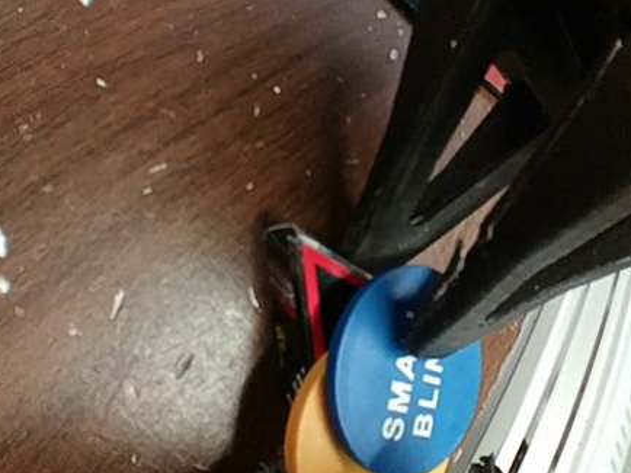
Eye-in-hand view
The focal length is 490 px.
Between pixel <396, 393> and pixel <12, 467>, the one more in the foreground is pixel <12, 467>.
The distance from the camera to pixel <64, 431> is 73 mm.
Of pixel <183, 357> and pixel <508, 127>, the one sitting further away is pixel <508, 127>.
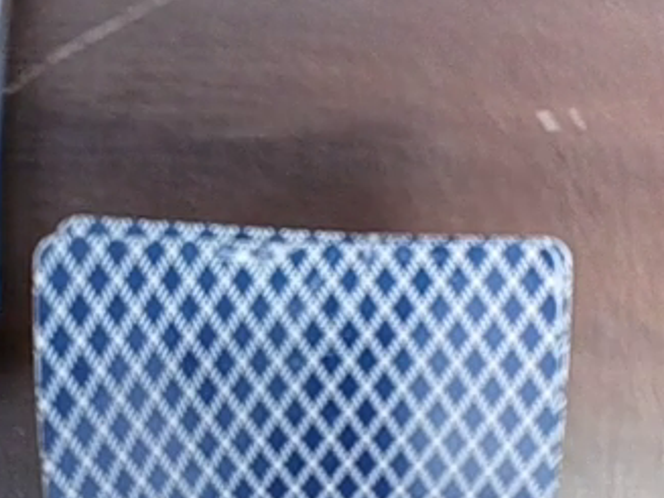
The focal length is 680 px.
Between pixel <453, 295> and pixel <660, 47>, the one more in the foreground is pixel <453, 295>.
The distance from the camera to pixel <49, 145> is 103 mm.
Of pixel <409, 354> and pixel <43, 53>, the one sitting further away is pixel <43, 53>.
